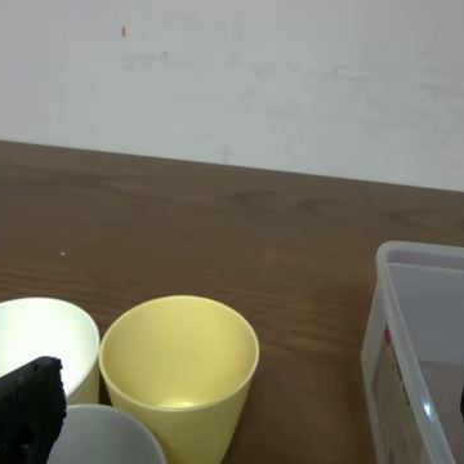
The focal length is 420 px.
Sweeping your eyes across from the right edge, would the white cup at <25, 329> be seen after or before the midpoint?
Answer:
after
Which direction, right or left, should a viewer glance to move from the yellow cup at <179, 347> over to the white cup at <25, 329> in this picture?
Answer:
left
